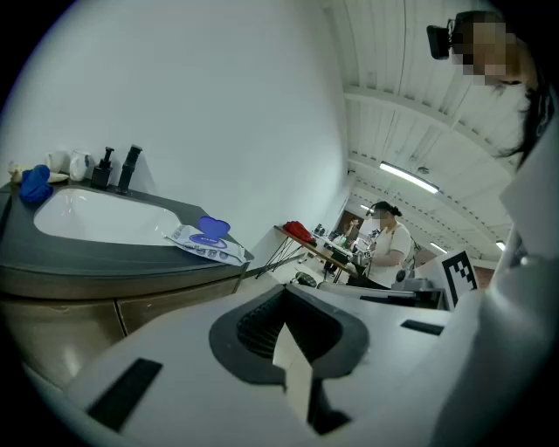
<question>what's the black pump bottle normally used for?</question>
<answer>it's normally used for dispensing liquid soap or lotion.</answer>
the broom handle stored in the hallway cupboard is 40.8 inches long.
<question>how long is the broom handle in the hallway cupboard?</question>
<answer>the broom handle is 40.8 inches long.</answer>
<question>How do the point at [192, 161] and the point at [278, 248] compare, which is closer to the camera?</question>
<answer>the point at [192, 161]</answer>
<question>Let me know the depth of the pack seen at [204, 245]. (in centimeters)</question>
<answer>approx. 31.7 cm</answer>
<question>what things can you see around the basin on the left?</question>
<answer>a black tap, a black pump bottle, a blue bunched-up item and a white and blue packet</answer>
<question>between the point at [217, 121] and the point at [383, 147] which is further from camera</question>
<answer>the point at [383, 147]</answer>
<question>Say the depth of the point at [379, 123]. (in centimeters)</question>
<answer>approx. 165.0 cm</answer>
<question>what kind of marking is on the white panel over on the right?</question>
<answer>a black and white square marker pattern</answer>
